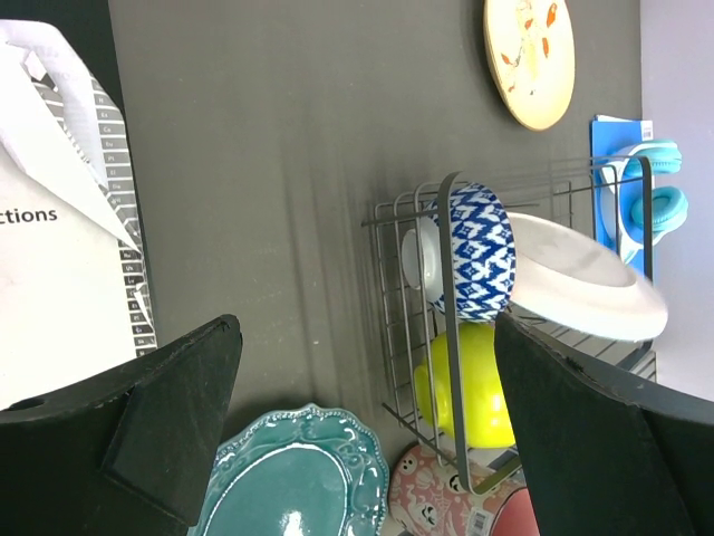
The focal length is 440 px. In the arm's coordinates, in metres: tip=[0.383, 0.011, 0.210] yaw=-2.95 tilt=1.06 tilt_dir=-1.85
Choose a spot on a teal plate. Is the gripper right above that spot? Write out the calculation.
Teal plate: pixel (306, 474)
Going straight down, the gripper lands at: (191, 301)
Offset right in the image ≈ 0.093 m
Offset up in the image ≈ -0.145 m
Image right, in the arm's axes = (cos(yaw), sin(yaw)) = (cos(-2.95), sin(-2.95)) = (-0.982, -0.190)
Image up, in the arm's axes = (-sin(yaw), cos(yaw)) = (0.190, -0.982)
Move = offset right · image right + offset up · image up = 0.093 · (-0.982, -0.190) + (-0.145) · (0.190, -0.982) = (-0.119, 0.125) m
New position = tip + move = (0.383, 0.011) + (-0.119, 0.125) = (0.264, 0.136) m
Length of the move = √((-0.119)² + 0.125²) = 0.173 m
Lined up (within 0.02 m)? 0.173 ≥ 0.02, so no
